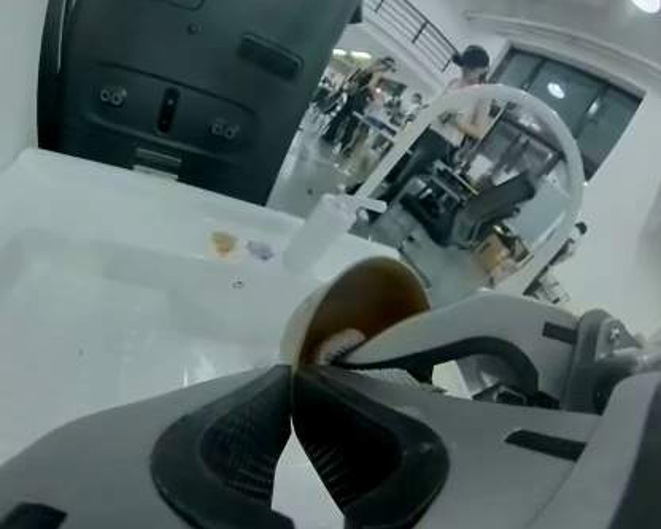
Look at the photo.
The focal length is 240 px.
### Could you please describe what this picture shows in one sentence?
A gripper with dark, ridged fingers holds a round item with a brownish inside near a white basin, with a black machine, a curved white arch and people in a bright indoor workspace behind it.

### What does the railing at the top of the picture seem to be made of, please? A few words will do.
Dark metal, it seems

### Seen from the camera, which is farther off, the spot at pixel (277, 316) or the spot at pixel (232, 262)?
The spot at pixel (277, 316)

### Distance from camera to the spot at pixel (185, 131) minus distance to the point @ (375, 297): what is it in meters?
0.227 meters

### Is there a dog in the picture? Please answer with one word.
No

